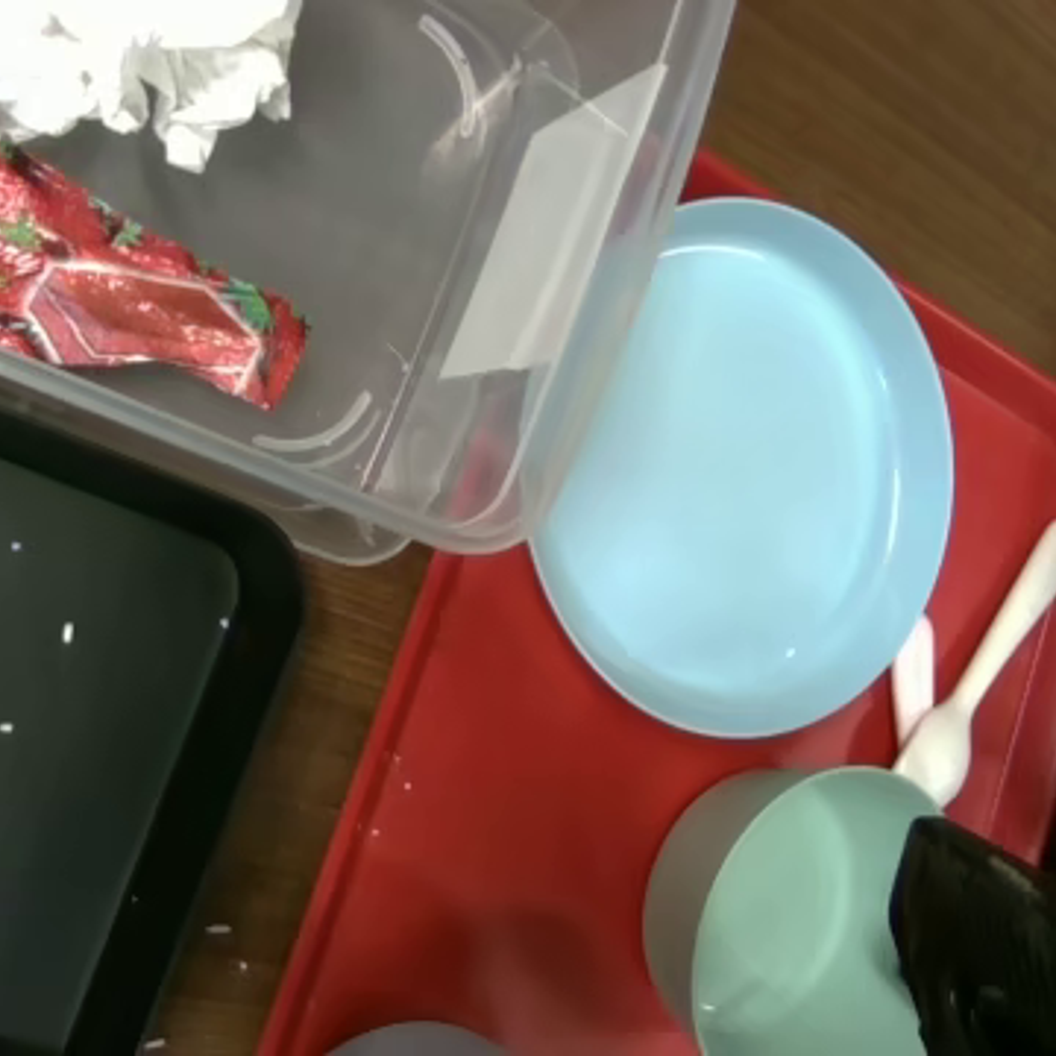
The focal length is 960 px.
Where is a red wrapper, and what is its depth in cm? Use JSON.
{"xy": [19, 265], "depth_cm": 24.4}
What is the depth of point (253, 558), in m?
0.275
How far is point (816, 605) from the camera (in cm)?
35.7
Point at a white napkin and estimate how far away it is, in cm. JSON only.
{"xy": [136, 60], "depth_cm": 24.2}
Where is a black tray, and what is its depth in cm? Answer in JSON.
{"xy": [60, 588], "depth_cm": 26.0}
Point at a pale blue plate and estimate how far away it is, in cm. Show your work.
Location: (749, 467)
Opposite edges: (662, 721), (867, 256)
Apparent size = √((867 − 662)² + (721 − 256)²) = 508 px
True size ≈ 18.2 cm
Depth = focal length × true size / apparent size = 960 × 18.2 / 508 = 34.4 cm
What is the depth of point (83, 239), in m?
0.249
